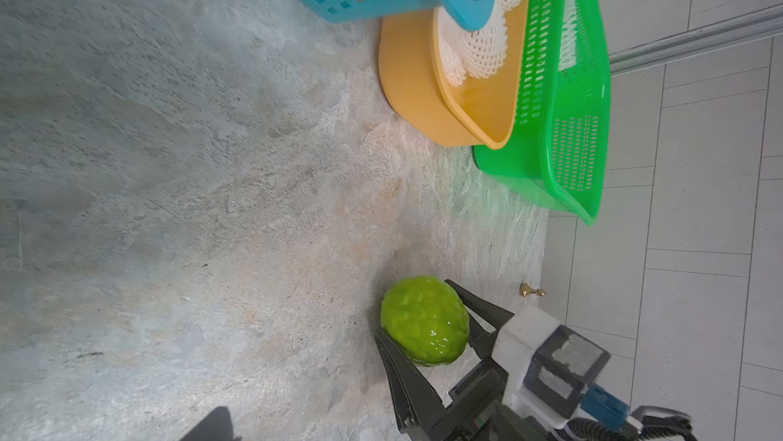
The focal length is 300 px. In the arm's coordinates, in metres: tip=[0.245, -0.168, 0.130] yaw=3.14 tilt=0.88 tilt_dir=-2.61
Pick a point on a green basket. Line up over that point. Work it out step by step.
Green basket: pixel (549, 162)
Where the gripper would land: (221, 328)
Error right in the image ~ 0.287 m
Error up in the image ~ 0.114 m
Image right, in the arm's axes = (cos(yaw), sin(yaw)) = (cos(3.14), sin(3.14)) = (-1.000, 0.002)
Image up, in the arm's axes = (-sin(yaw), cos(yaw)) = (-0.002, -1.000)
Move = error right * image right + error up * image up = 0.287 * (-1.000, 0.002) + 0.114 * (-0.002, -1.000) = (-0.287, -0.113) m
Target = tip + move = (0.245, -0.168) + (-0.287, -0.113) = (-0.042, -0.281) m
Length of the move = sqrt((-0.287)**2 + (-0.113)**2) = 0.308 m
Lined up before moving (within 0.02 m)? 0.308 >= 0.02, so no
